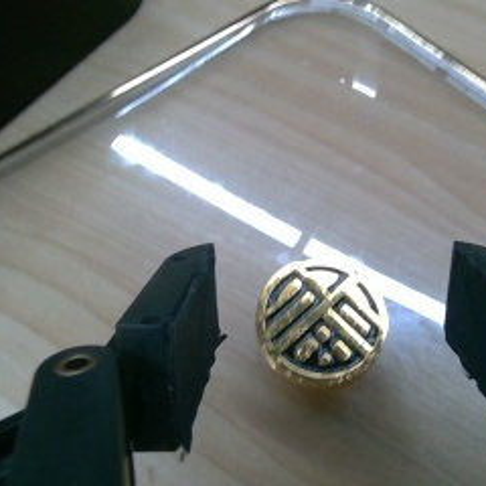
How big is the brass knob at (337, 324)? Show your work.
Actual span ≈ 3.7 cm
Endpoints: (258, 324), (387, 324)
Span in pixels = 387 - 258 = 129 px
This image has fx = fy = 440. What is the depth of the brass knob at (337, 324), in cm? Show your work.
Depth = focal length * actual span / span in pixels = 440 * 3.7 / 129 = 12.6 cm
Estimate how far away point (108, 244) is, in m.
0.150
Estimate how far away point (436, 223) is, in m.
0.157
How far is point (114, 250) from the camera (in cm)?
14.9
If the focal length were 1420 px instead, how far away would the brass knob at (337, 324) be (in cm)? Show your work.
Depth = focal length * actual span / span in pixels = 1420 * 3.7 / 129 = 40.7 cm
